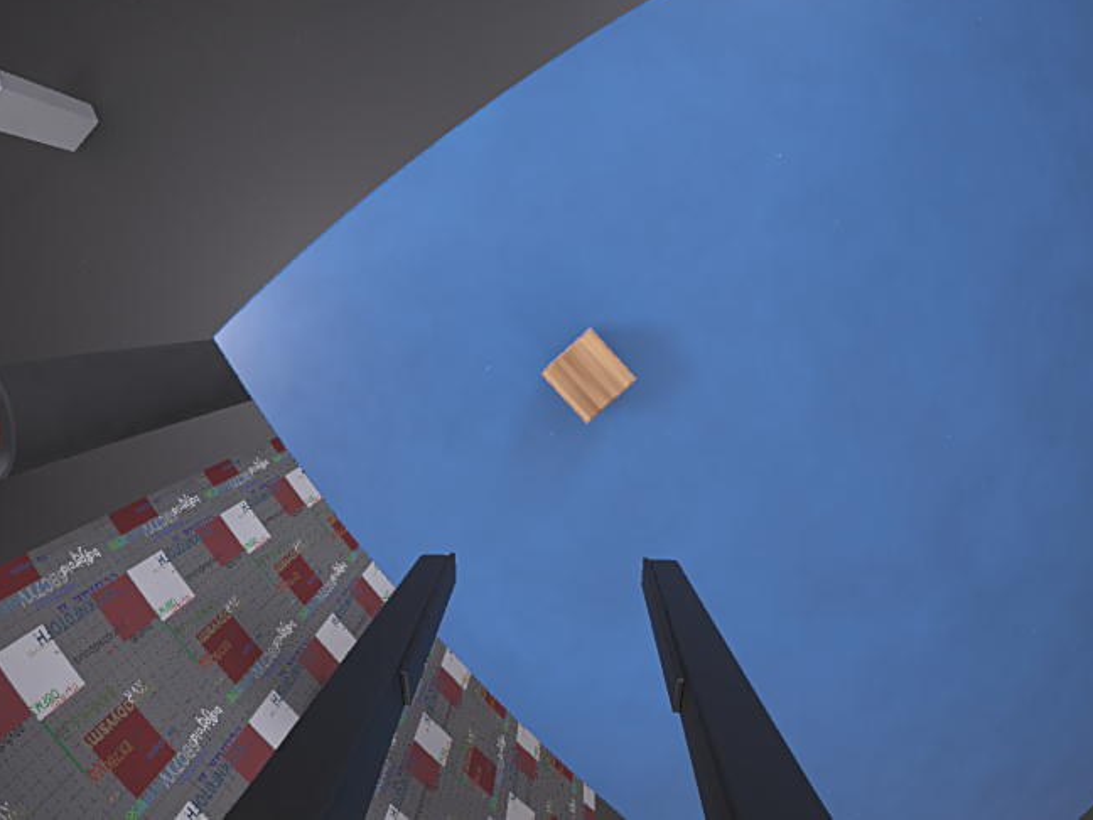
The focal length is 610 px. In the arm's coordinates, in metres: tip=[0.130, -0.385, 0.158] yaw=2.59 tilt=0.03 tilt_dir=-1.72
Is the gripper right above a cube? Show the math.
Cube: at (589, 375)
Spot straight below the gripper: (566, 396)
Error right in the image ~ 0.011 m
Error up in the image ~ 0.014 m
Image right, in the arm's axes = (cos(yaw), sin(yaw)) = (cos(2.59), sin(2.59)) = (-0.852, 0.524)
Image up, in the arm's axes = (-sin(yaw), cos(yaw)) = (-0.524, -0.852)
Move = error right * image right + error up * image up = 0.011 * (-0.852, 0.524) + 0.014 * (-0.524, -0.852) = (-0.017, -0.006) m
Target = tip + move = (0.130, -0.385) + (-0.017, -0.006) = (0.113, -0.391) m
Length of the move = sqrt((-0.017)**2 + (-0.006)**2) = 0.018 m
Lined up (within 0.02 m)? 0.018 < 0.02, so yes
